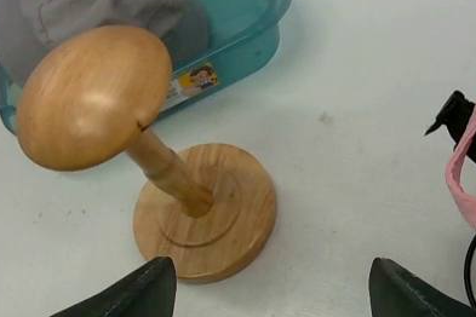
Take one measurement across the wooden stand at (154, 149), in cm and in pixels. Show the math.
Actual span: about 24.8 cm
Endpoints: (47, 57), (264, 245)
Span in the image = sqrt((264 - 47)^2 + (245 - 57)^2) = 287 px
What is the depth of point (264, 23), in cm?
49.9
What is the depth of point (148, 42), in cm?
32.9
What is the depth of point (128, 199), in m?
0.551
